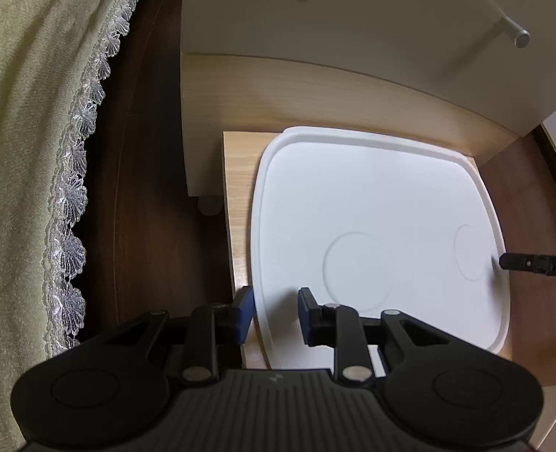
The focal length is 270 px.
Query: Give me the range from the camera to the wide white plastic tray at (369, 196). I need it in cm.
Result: Roughly 21.0 cm.
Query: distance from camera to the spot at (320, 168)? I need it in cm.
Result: That's 20.9 cm.
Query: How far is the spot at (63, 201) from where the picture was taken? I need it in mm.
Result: Maybe 215 mm.
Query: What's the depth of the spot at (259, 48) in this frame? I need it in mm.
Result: Estimated at 138 mm.
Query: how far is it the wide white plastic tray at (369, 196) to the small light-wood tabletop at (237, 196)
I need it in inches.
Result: They're about 4.0 in apart.
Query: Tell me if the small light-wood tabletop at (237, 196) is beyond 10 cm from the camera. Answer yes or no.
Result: yes
